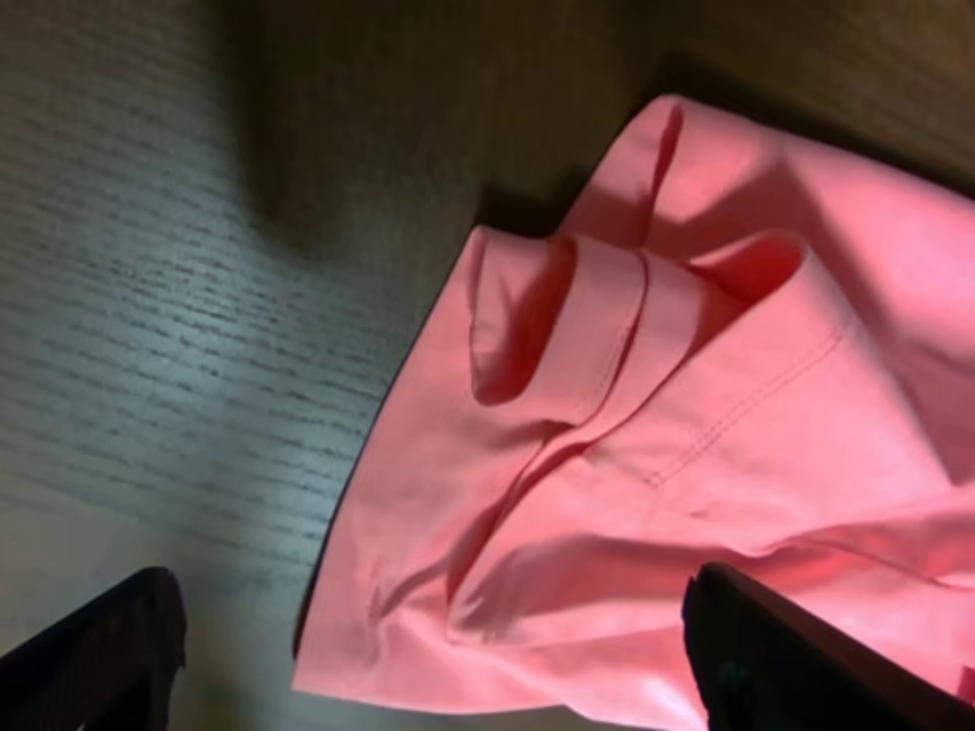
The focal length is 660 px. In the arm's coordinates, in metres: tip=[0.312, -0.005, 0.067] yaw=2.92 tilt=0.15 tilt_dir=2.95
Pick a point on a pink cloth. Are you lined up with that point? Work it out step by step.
Pink cloth: pixel (748, 378)
Spot straight below the gripper: (385, 361)
Gap right in the image ~ 0.081 m
Gap up in the image ~ 0.005 m (measured in the arm's xy plane; from this camera angle, the point appears below the landing spot)
Image right, in the arm's axes = (cos(yaw), sin(yaw)) = (cos(2.92), sin(2.92)) = (-0.976, 0.220)
Image up, in the arm's axes = (-sin(yaw), cos(yaw)) = (-0.220, -0.976)
Move = gap right * image right + gap up * image up = 0.081 * (-0.976, 0.220) + 0.005 * (-0.220, -0.976) = (-0.080, 0.013) m
New position = tip + move = (0.312, -0.005) + (-0.080, 0.013) = (0.232, 0.008) m
Length of the move = sqrt((-0.080)**2 + 0.013**2) = 0.081 m
Lined up (within 0.02 m)? 0.081 >= 0.02, so no
